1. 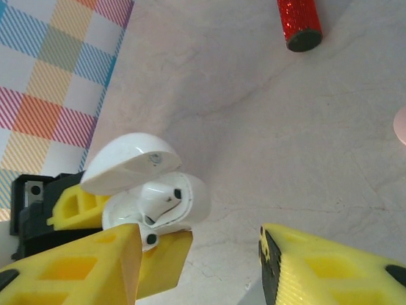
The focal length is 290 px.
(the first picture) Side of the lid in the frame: left.
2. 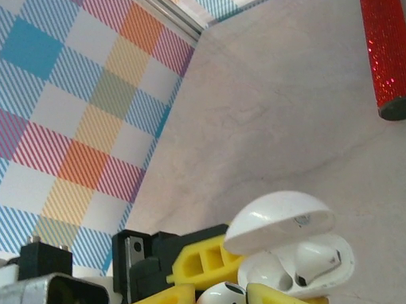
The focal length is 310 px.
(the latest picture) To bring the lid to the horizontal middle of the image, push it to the left.
